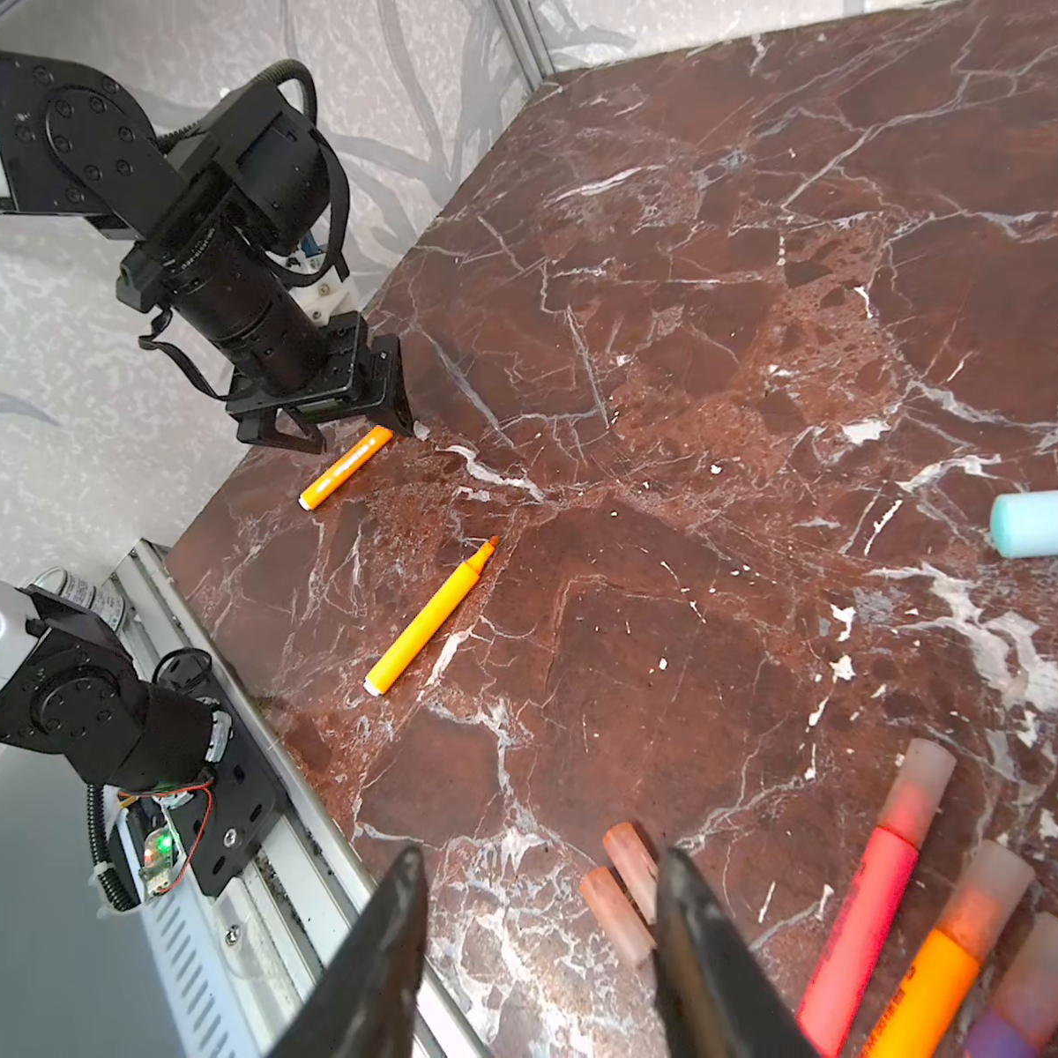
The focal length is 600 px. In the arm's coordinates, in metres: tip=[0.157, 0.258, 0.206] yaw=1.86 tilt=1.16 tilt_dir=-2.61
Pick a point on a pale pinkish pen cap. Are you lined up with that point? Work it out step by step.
Pale pinkish pen cap: pixel (927, 765)
Going straight down, the gripper lands at: (765, 944)
Error right in the picture ≈ 0.075 m
Error up in the picture ≈ 0.051 m
Picture right, in the arm's axes = (cos(yaw), sin(yaw)) = (cos(1.86), sin(1.86)) = (-0.285, 0.958)
Picture up, in the arm's axes = (-sin(yaw), cos(yaw)) = (-0.958, -0.285)
Move = error right × picture right + error up × picture up = 0.075 × (-0.285, 0.958) + 0.051 × (-0.958, -0.285) = (-0.070, 0.057) m
Goal = tip + move = (0.157, 0.258) + (-0.070, 0.057) = (0.087, 0.315) m
Distance to move = √((-0.070)² + 0.057²) = 0.090 m
Lined up (within 0.02 m)? 0.090 ≥ 0.02, so no
